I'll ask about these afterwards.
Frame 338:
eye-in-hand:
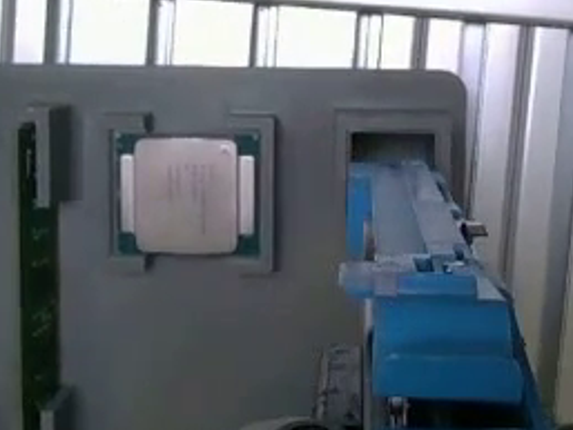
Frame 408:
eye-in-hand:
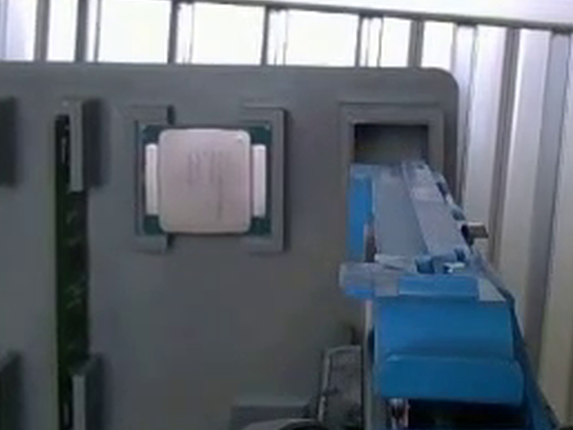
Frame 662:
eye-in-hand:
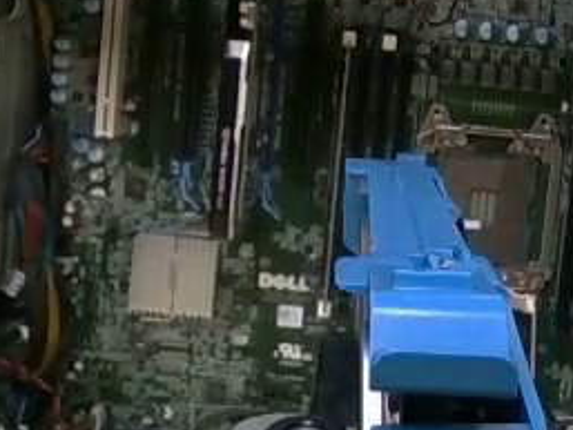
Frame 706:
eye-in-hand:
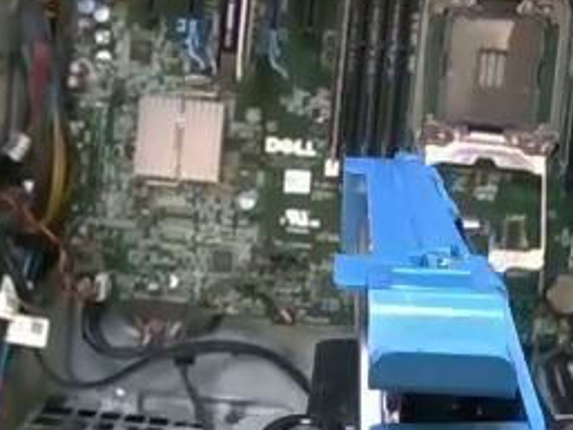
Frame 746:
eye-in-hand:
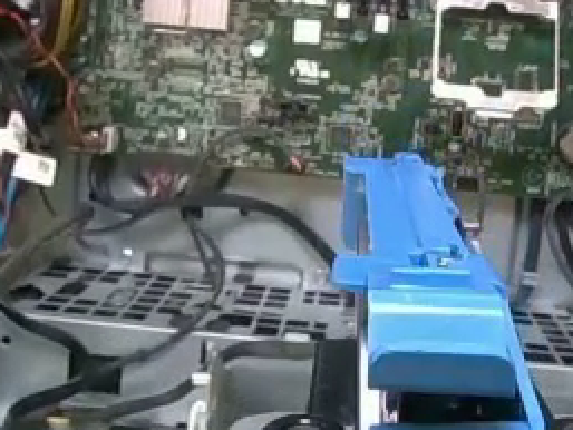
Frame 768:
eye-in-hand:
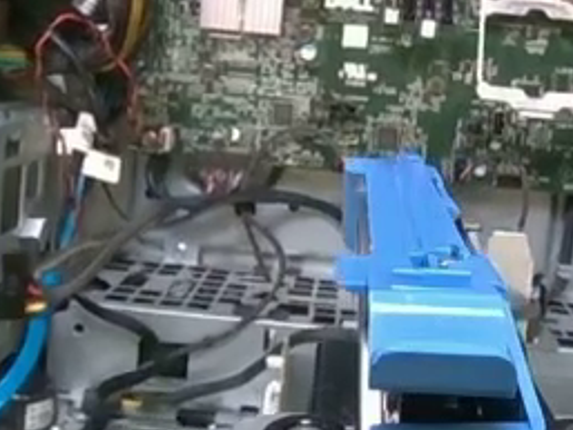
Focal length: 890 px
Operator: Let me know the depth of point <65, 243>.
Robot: The camera is 17.2 inches from point <65, 243>.
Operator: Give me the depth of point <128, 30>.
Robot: About 16.8 inches from the camera.
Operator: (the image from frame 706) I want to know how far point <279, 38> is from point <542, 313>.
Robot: I'd say 8.0 inches.
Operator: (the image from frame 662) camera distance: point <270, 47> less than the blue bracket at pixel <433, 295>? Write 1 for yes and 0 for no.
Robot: 0
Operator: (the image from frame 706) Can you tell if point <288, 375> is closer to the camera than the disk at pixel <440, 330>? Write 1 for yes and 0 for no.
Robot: 0
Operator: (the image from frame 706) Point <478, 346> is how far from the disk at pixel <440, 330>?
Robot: About 0.2 inches, straight-line.
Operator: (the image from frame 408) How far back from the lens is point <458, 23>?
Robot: Its depth is about 14.3 inches.
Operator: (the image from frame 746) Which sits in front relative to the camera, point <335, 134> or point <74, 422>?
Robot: Point <74, 422>.
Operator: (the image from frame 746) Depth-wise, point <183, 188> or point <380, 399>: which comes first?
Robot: It looks like point <380, 399> is nearer.
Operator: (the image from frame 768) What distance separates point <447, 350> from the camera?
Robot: It's about 4.5 inches away.
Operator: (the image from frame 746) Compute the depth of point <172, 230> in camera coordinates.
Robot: I'd estimate 19.4 inches.
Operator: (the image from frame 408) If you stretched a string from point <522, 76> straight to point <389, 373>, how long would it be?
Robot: 10.6 inches or so.
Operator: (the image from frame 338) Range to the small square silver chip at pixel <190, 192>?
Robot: Looks like 12.6 inches.
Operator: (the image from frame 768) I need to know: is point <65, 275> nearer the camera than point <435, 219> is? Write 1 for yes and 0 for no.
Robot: 0
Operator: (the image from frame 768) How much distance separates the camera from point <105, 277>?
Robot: Estimated at 18.7 inches.
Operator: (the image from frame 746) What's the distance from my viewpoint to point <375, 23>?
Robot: The camera is 17.7 inches from point <375, 23>.
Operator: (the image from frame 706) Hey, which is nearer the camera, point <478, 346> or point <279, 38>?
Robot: Point <478, 346>, it seems.
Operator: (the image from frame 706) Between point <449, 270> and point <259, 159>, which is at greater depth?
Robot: That would be point <259, 159>.
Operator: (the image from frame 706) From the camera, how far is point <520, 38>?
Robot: Depth: 17.5 inches.
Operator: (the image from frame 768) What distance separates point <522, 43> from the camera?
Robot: 18.6 inches from the camera.
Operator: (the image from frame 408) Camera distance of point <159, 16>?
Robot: It's about 14.5 inches away.
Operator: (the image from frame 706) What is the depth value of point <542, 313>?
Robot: 18.7 inches, roughly.
